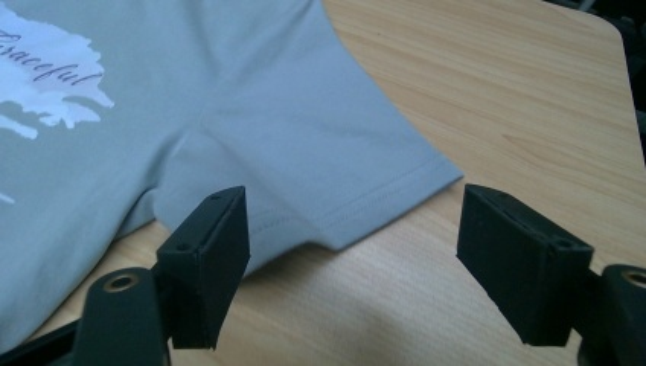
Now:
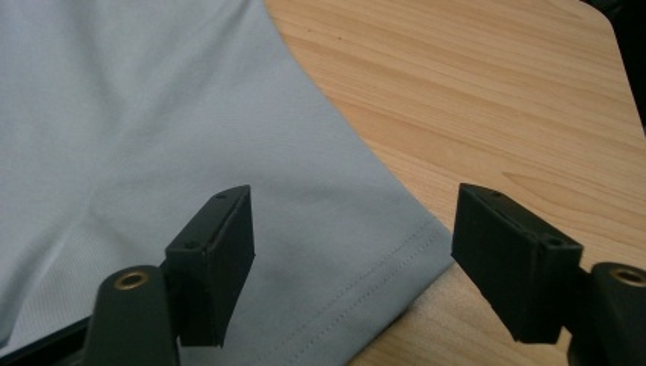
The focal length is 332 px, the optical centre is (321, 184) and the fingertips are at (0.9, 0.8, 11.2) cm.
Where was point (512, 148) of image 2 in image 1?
[513, 119]
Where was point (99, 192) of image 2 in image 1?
[206, 115]
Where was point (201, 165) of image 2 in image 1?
[272, 106]
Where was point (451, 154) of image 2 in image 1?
[461, 118]
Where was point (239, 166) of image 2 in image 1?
[299, 110]
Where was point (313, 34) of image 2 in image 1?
[358, 30]
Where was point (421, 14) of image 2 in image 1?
[447, 20]
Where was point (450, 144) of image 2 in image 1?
[461, 111]
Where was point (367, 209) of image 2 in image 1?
[390, 146]
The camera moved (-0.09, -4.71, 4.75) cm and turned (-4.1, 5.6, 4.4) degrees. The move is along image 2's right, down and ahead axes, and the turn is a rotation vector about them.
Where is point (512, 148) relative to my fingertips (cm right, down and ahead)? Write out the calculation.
Match in image 1: (513, 119)
Lens distortion: small
Without the rotation = (513, 119) rotated by (4.1, -5.6, -4.4) degrees = (469, 85)
Parallax in y = 85 - 148 = -63 px
Pixels from centre = 85 - 184 = -99 px
Depth = (focal length * move down - pixels from centre * move ahead) / parallax = (332 * (-4.71) - (-99) * 4.75) / (-63) = (-1563.72 - (-470.25)) / (-63) = -1093.47 / (-63) = 17.4 cm
Right of the camera ~ 10.2 cm
Down from the camera ~ -1.9 cm
Offset = (right, down, depth) - fingertips = (10.2, -1.9, 17.4) - (0.9, 0.8, 11.2) = (9.3, -2.7, 6.2) cm
If I closed now, would that point be between the fingertips? no
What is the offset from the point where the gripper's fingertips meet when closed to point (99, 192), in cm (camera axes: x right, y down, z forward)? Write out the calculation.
Match in image 1: (206, 115)
Lens distortion: small
Without the rotation = (206, 115) rotated by (4.1, -5.6, -4.4) degrees = (160, 97)
Parallax in y = 97 - 192 = -95 px
Pixels from centre = 97 - 184 = -87 px
Depth = (focal length * move down - pixels from centre * move ahead) / parallax = (332 * (-4.71) - (-87) * 4.75) / (-95) = (-1563.72 - (-413.25)) / (-95) = -1150.47 / (-95) = 12.1 cm
Right of the camera = (x - centre x) * depth / focal length = (99 - 321) * 12.1 / 332 = -8.1 cm
Down from the camera = (y - centre y) * depth / focal length = (192 - 184) * 12.1 / 332 = 0.3 cm
Offset = (right, down, depth) - fingertips = (-8.1, 0.3, 12.1) - (0.9, 0.8, 11.2) = (-9.0, -0.5, 0.9) cm
If I closed now, would that point be between the fingertips? no
